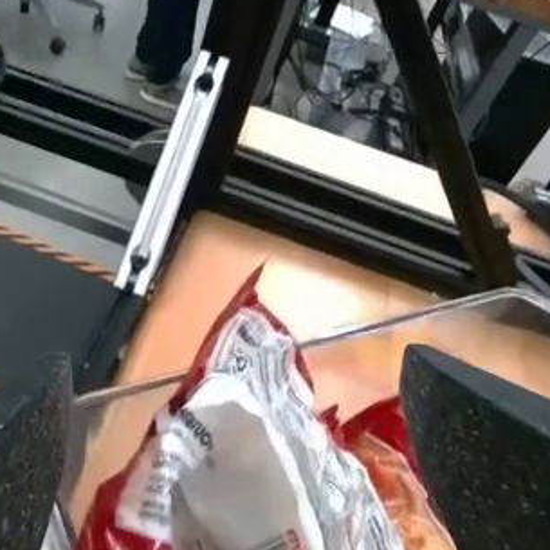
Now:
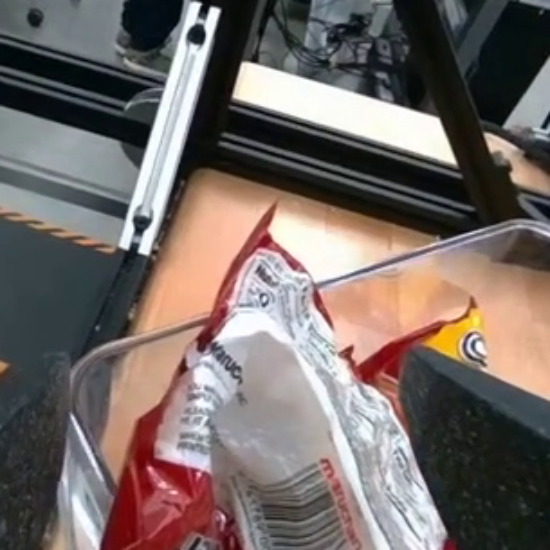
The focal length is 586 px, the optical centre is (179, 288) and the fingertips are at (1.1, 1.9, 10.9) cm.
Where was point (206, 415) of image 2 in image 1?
[169, 484]
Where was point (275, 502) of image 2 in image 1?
out of view
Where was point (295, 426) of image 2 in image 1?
[263, 495]
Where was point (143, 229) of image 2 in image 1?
[140, 269]
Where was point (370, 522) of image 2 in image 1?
out of view
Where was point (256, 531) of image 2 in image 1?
out of view
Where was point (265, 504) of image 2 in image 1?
out of view
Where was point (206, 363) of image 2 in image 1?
[175, 429]
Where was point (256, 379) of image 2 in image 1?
[226, 446]
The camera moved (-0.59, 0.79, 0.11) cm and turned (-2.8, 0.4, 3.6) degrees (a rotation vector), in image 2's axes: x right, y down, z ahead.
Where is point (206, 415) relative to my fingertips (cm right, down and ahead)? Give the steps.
In image 1: (169, 484)
Lens distortion: small
Without the rotation = (169, 484) rotated by (2.8, -0.4, -3.6) degrees = (176, 453)
Disparity in y = 453 - 415 = 38 px
Pixels from centre = 453 - 288 = 165 px
Depth = (focal length * move down - pixels from centre * move ahead) / disparity = (586 * 0.79 - 165 * 0.11) / 38 = (462.94 - 18.15) / 38 = 444.79 / 38 = 11.7 cm
Right of the camera = (x - centre x) * depth / focal length = (206 - 179) * 11.7 / 586 = 0.5 cm
Down from the camera = (y - centre y) * depth / focal length = (415 - 288) * 11.7 / 586 = 2.5 cm
Offset = (right, down, depth) - fingertips = (0.5, 2.5, 11.7) - (1.1, 1.9, 10.9) = (-0.6, 0.6, 0.8) cm
Is that point where the fingertips would close? yes
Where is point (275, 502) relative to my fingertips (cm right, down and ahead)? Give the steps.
In image 1: out of view, so can't triangulate
Depth by eye: about 13.9 cm
Right of the camera = (x - centre x) * depth / focal length = (275 - 179) * 13.9 / 586 = 2.3 cm
Down from the camera = (y - centre y) * depth / focal length = (502 - 288) * 13.9 / 586 = 5.1 cm
Offset = (right, down, depth) - fingertips = (2.3, 5.1, 13.9) - (1.1, 1.9, 10.9) = (1.2, 3.2, 3.0) cm
Is that point where the fingertips would close? no
